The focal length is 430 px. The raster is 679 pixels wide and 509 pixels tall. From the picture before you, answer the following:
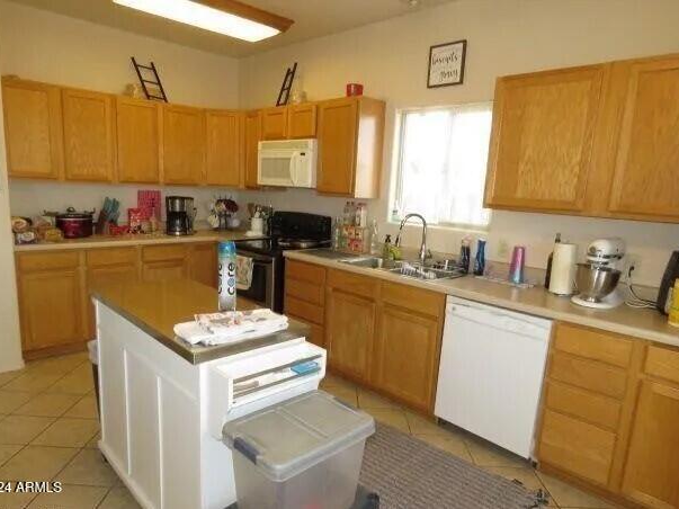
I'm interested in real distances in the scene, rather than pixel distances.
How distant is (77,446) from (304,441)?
1.85 meters

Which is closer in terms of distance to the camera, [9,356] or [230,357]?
[230,357]

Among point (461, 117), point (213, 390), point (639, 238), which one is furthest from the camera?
point (461, 117)

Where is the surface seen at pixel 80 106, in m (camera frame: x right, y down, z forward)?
(-2.12, -1.21, 3.47)

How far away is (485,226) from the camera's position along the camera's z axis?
304cm

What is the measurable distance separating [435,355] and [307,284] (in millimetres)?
1178

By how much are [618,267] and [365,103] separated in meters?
2.05

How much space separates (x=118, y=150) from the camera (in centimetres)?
372

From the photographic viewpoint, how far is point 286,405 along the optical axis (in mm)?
1352

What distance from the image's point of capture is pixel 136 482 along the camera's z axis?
73.6 inches

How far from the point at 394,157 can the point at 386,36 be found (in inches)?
37.6

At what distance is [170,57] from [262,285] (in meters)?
2.54

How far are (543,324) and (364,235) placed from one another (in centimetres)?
172

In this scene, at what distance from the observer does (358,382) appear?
3.15 m

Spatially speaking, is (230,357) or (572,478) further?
(572,478)

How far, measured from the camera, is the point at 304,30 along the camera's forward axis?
377 cm

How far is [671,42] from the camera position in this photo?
2231 mm

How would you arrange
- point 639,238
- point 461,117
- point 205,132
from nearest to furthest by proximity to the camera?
point 639,238, point 461,117, point 205,132

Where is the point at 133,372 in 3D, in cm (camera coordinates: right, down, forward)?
(-85, 49, 176)

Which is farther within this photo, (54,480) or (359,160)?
(359,160)

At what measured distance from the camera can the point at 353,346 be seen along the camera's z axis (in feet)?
10.2

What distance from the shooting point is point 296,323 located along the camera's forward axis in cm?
164

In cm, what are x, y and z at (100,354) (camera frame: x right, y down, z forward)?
(-115, 48, 205)
